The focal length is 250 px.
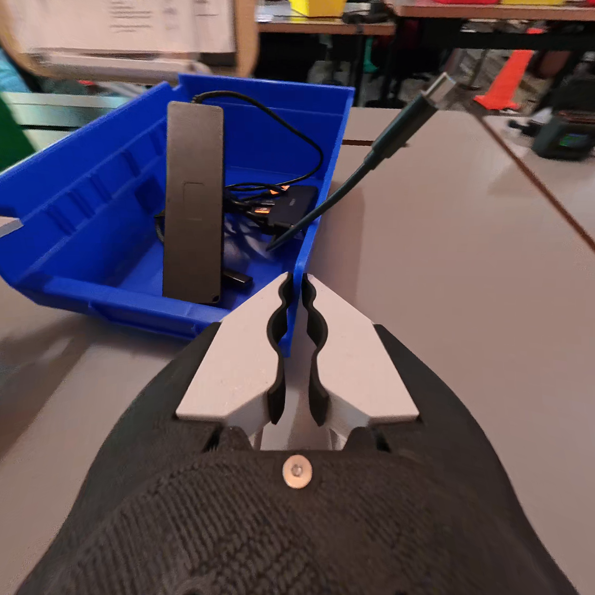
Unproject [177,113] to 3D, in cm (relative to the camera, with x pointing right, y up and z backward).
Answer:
(-9.9, 15.2, -20.6)

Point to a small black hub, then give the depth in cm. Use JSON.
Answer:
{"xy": [293, 203], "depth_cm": 25.3}

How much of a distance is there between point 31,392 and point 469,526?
26.5 centimetres

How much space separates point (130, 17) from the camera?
30.3 centimetres

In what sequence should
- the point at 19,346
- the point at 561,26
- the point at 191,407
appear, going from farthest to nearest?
the point at 561,26 > the point at 19,346 > the point at 191,407

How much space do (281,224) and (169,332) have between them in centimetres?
12.7

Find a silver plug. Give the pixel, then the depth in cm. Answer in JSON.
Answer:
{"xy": [441, 90], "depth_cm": 8.5}

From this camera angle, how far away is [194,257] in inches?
8.09

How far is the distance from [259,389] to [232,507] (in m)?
0.03

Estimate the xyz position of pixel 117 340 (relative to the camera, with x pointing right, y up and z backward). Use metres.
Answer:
(-0.149, -0.036, -0.207)

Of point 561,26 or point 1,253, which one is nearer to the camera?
point 1,253

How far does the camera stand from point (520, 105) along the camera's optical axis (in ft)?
8.38

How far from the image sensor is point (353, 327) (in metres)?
0.09

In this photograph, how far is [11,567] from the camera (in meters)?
0.13

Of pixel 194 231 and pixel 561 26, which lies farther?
pixel 561 26

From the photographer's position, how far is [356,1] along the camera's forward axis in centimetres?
180.0

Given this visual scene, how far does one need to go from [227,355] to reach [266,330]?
16 mm

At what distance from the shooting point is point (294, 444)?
16.5 cm

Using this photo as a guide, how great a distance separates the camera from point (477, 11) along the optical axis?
1.09 meters

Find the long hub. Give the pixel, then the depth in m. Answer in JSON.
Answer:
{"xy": [193, 199], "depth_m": 0.207}
